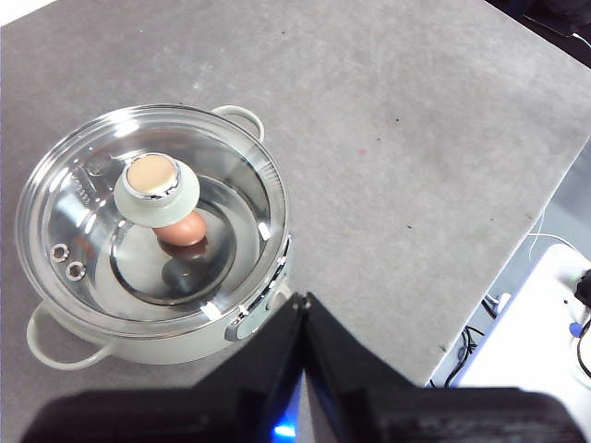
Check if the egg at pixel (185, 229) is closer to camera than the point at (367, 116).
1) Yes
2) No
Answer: 1
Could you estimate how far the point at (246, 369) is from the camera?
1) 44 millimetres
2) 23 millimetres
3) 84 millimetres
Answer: 3
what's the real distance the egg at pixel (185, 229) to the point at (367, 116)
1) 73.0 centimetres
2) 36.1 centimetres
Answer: 2
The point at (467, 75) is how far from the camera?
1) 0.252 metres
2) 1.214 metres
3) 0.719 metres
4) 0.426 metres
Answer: 3
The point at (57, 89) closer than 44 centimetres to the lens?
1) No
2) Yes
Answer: 1
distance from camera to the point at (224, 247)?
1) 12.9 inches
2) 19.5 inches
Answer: 2
